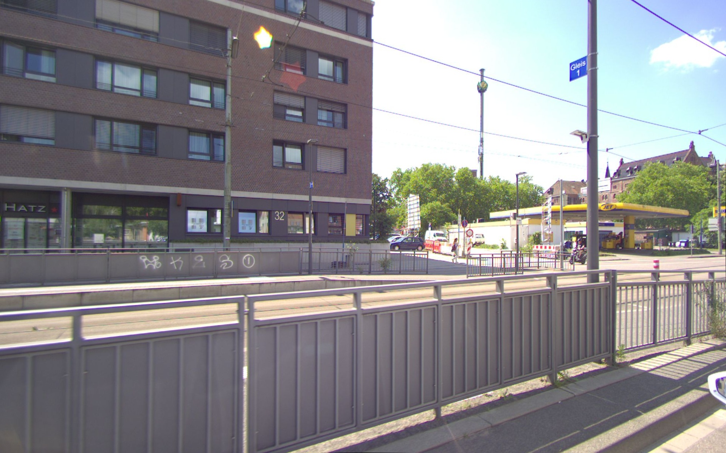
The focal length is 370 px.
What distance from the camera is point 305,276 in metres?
11.1

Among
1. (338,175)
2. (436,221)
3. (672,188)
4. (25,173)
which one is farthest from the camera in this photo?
(672,188)

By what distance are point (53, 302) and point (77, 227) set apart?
15.1 metres

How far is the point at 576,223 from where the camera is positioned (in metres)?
71.5

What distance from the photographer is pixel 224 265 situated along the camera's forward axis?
1210cm

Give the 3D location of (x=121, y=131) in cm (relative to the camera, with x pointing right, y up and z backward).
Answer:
(-1253, 481, -1905)

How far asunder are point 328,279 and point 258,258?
2821 mm

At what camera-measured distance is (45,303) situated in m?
8.17

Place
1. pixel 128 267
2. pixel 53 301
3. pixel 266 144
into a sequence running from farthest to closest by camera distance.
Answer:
1. pixel 266 144
2. pixel 128 267
3. pixel 53 301

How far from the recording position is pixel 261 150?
22.1 meters

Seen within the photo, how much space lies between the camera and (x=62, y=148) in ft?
58.0

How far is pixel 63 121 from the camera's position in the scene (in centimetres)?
1778

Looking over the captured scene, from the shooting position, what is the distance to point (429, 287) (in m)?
11.6

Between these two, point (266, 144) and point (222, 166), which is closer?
point (222, 166)

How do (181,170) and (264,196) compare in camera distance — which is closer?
(181,170)

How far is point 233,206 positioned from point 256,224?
1.73 meters

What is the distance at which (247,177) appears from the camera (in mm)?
21722

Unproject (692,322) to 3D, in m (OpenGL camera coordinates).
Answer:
(4.62, -1.27, -5.27)

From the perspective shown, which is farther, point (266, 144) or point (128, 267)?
point (266, 144)

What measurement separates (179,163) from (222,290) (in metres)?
12.9

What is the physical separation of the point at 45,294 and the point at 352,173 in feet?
61.2

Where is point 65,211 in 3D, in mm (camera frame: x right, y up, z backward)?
(-14468, 800, -17946)

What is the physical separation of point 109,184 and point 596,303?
21.3 metres
